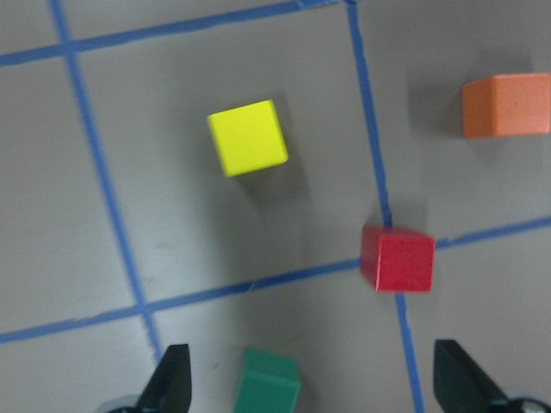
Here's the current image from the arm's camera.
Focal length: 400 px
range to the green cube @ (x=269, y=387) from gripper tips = 20 cm.
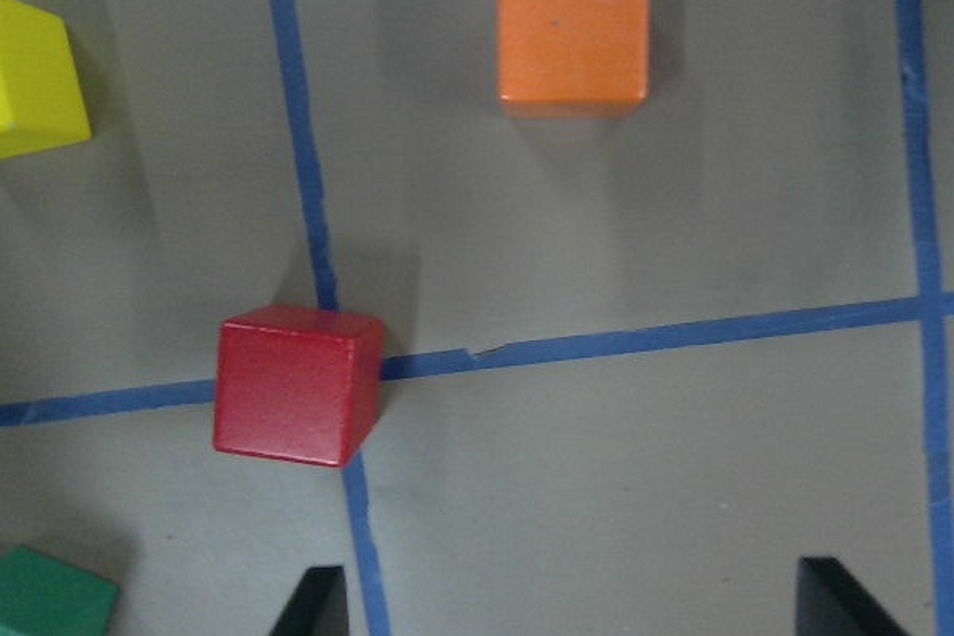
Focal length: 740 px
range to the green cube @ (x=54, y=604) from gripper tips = 25 cm.
